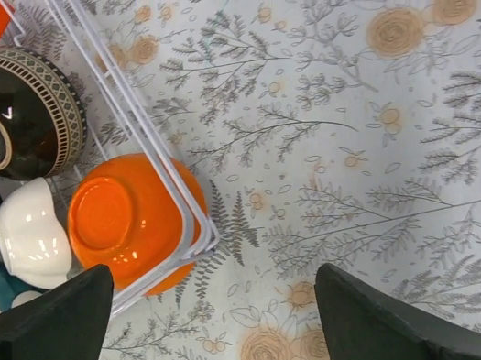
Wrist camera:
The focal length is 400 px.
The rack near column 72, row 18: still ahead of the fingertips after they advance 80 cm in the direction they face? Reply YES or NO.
NO
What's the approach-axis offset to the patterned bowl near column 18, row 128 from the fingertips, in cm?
Around 16.0 cm
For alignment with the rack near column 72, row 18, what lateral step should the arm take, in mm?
Left 154 mm
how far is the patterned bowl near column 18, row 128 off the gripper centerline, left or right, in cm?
Left 14.5 cm
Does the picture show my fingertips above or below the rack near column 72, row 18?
Below
